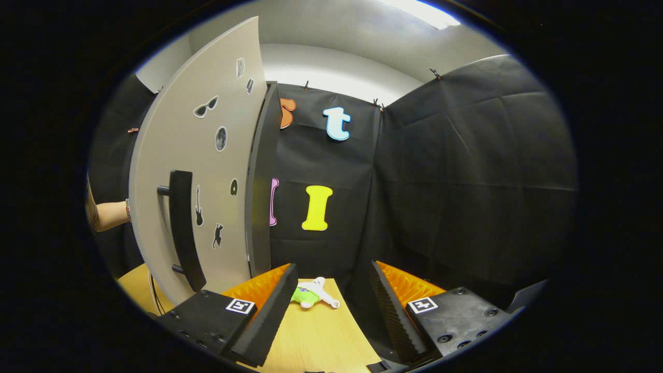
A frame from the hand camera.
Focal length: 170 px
sensor-to-spot at pixel x=376, y=172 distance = 1.043 m.
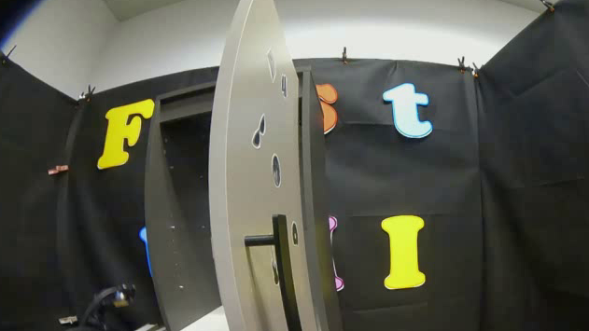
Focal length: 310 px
sensor-to-spot at pixel x=343, y=221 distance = 1.011 m.
